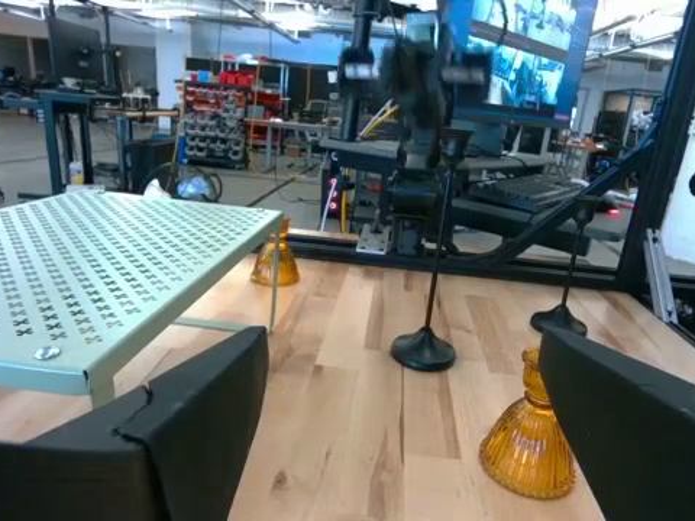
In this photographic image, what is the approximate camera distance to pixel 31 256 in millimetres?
294

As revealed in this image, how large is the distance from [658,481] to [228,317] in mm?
423

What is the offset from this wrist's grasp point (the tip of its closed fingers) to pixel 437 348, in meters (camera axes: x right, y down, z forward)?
(0.068, 0.059, 0.312)

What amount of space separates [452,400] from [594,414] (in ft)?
0.965

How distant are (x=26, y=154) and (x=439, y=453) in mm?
4624

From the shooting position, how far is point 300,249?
645 millimetres

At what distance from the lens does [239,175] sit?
3919 mm

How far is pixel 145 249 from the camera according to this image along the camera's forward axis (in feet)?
1.056

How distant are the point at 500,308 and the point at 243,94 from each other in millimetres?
3751

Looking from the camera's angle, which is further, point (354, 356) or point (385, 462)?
point (354, 356)

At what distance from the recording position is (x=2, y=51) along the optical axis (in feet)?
12.473

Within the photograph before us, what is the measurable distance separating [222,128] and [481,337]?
374.6 centimetres

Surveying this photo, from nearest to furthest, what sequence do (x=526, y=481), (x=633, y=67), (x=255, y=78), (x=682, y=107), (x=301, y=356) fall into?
(x=526, y=481) → (x=301, y=356) → (x=682, y=107) → (x=633, y=67) → (x=255, y=78)

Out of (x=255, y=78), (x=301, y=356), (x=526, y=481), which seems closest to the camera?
(x=526, y=481)

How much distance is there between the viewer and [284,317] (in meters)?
0.467

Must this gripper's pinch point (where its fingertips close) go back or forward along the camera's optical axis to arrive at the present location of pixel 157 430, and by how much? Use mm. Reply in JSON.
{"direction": "back", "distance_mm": 47}

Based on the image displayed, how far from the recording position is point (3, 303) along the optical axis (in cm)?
23.6

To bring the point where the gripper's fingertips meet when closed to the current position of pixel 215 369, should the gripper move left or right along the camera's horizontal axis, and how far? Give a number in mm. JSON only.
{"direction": "left", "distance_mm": 37}

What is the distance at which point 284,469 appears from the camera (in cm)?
29.0

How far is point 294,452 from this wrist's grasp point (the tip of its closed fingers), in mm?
227

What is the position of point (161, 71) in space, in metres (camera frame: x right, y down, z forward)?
(-1.519, -1.546, 3.886)

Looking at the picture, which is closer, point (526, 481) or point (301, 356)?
point (526, 481)

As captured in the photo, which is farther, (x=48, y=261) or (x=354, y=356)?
(x=354, y=356)

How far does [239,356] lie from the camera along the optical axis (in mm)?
89

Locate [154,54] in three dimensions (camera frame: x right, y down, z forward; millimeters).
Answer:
(-1562, -1671, 3845)

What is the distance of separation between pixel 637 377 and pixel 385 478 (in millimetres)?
243

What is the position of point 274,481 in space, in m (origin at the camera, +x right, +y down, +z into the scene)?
(-0.044, 0.133, 0.282)
